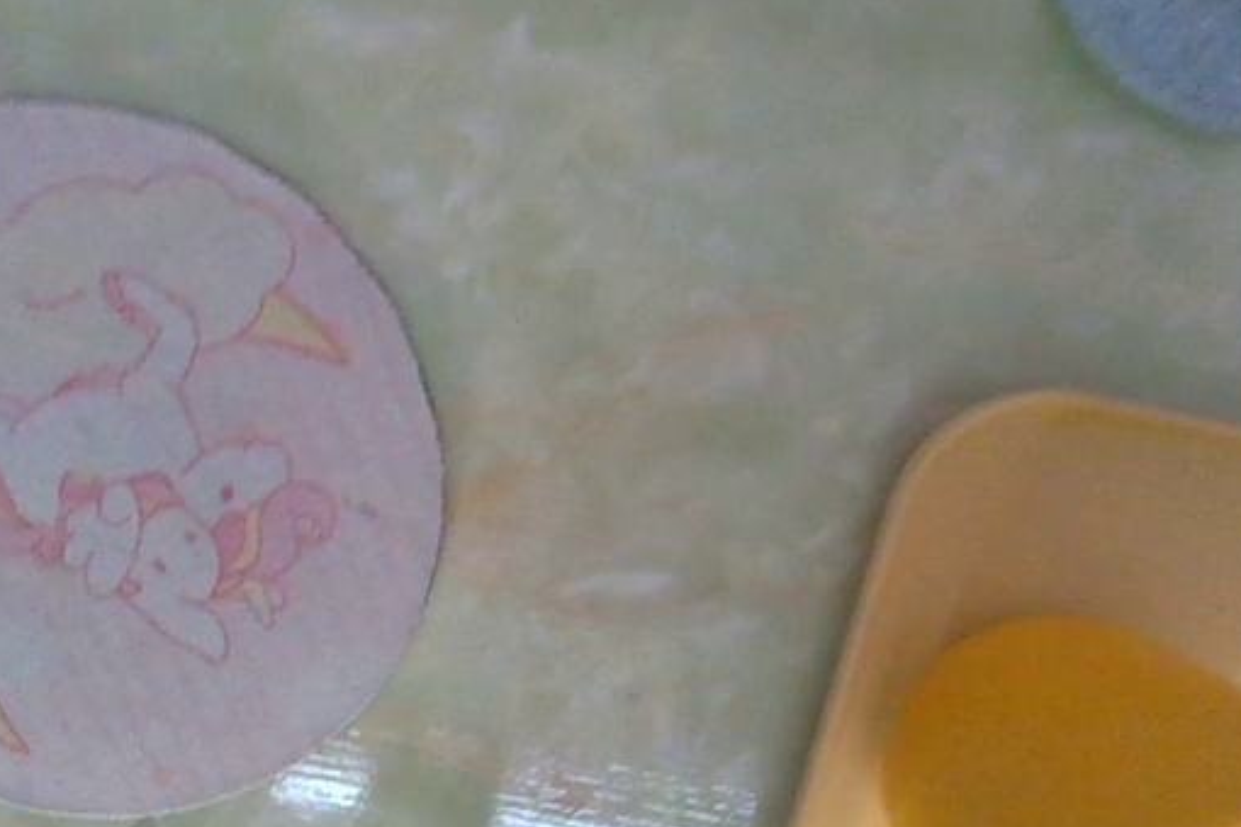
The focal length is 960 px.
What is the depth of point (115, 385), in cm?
23.1
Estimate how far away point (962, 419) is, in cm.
22.1
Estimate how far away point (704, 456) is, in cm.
23.6
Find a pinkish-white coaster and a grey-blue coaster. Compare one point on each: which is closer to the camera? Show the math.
Pinkish-white coaster: pixel (100, 470), depth ≈ 23.6 cm
Grey-blue coaster: pixel (1203, 32), depth ≈ 21.0 cm
Compare the depths: 21.0 < 23.6
Closer to the camera: grey-blue coaster
